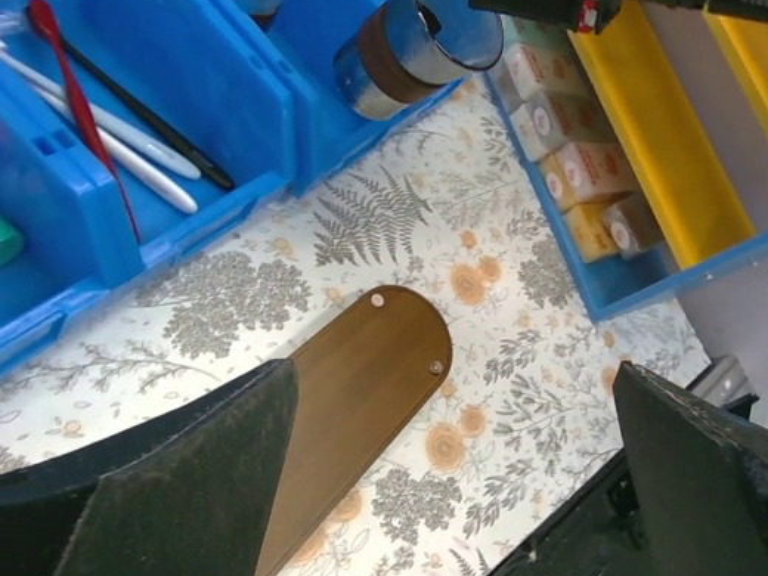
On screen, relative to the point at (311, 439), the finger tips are higher.
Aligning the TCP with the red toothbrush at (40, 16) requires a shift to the left.
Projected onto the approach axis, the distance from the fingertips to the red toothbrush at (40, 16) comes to 32.2 cm.
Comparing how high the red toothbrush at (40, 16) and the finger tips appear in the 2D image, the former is higher.
